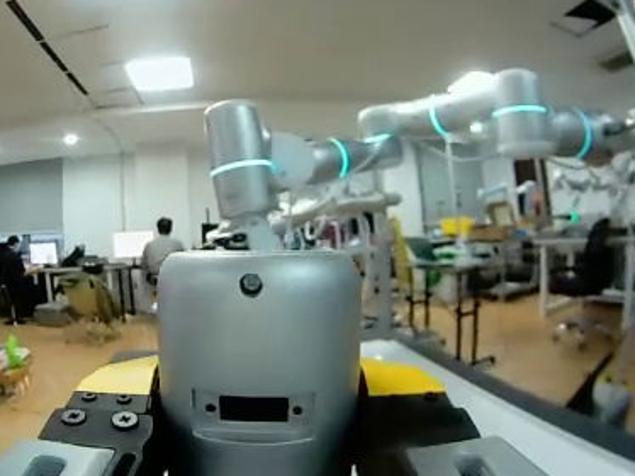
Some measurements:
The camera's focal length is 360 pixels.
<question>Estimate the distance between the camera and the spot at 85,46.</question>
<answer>About 7.0 ft from the camera.</answer>
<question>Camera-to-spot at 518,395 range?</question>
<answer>1.4 ft.</answer>
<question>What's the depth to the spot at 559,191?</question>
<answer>Estimated at 10.5 ft.</answer>
